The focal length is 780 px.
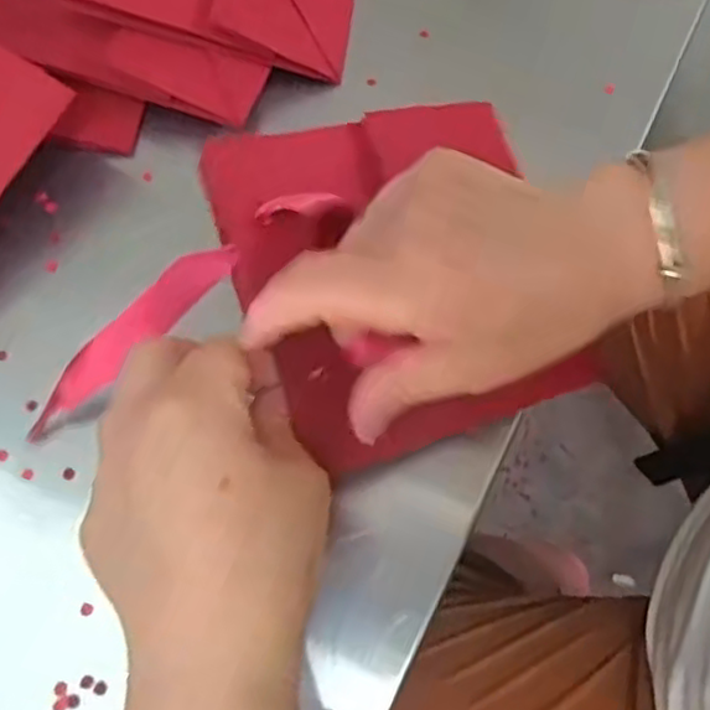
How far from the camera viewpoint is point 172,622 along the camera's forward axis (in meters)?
0.230

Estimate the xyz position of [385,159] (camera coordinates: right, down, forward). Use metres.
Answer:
(0.014, -0.084, 0.328)

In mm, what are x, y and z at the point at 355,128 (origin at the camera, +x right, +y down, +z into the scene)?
(0, -98, 333)

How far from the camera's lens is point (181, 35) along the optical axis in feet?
1.225

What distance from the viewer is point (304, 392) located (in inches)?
12.10

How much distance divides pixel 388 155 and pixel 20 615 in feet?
0.769

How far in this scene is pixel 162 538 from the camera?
9.46 inches

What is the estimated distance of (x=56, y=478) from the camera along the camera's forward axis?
345 mm

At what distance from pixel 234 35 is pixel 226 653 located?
28.1 cm

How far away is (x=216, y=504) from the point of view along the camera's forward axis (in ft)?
0.772

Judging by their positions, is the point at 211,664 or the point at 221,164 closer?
the point at 211,664

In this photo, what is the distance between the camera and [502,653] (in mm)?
462

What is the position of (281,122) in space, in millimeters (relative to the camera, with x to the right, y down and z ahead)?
(-36, -118, 392)

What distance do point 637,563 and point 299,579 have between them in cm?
94.7

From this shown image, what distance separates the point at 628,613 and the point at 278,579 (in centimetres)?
33.0

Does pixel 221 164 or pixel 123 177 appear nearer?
pixel 221 164

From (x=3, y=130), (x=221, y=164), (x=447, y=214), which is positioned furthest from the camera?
(x=3, y=130)

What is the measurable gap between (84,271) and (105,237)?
0.76 inches

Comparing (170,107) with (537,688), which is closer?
(170,107)

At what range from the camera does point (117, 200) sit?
0.386 metres

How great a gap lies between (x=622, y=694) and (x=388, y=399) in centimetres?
27.6

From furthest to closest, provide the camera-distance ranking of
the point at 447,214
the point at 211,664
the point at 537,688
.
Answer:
the point at 537,688 > the point at 447,214 > the point at 211,664

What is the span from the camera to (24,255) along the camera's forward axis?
37.8 cm
